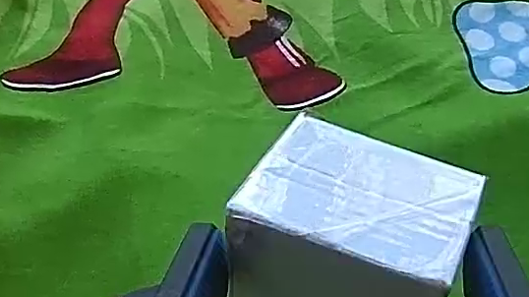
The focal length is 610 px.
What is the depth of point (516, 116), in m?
0.203
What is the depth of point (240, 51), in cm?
23.0
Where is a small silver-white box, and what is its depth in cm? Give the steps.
Position in the image: (353, 245)
Edges: (227, 205), (452, 284)
Size in the image = √((452 − 227)² + (284 − 205)²) = 238 px
Real size ≈ 4.4 cm
Distance = focal length × real size ÷ size in the image = 610 × 4.4 ÷ 238 = 11.3 cm
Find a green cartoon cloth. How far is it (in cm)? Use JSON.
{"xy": [176, 166], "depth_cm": 17.0}
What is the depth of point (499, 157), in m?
0.195
